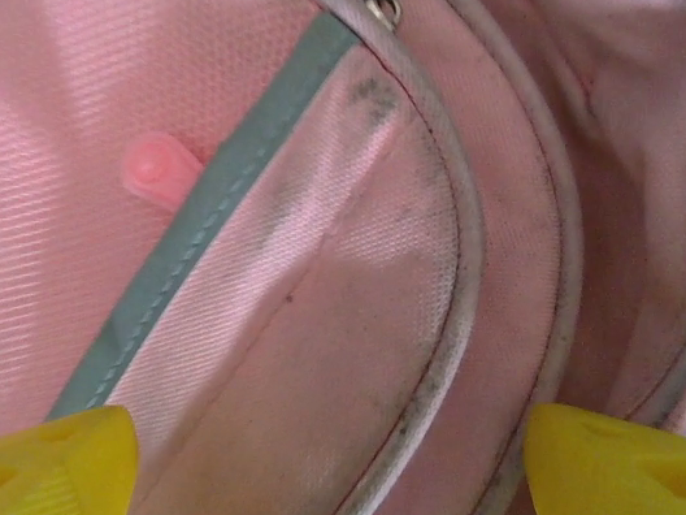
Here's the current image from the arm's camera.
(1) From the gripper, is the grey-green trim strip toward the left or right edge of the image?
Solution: Left
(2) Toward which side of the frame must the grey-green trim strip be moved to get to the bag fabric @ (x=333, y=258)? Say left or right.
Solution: Right
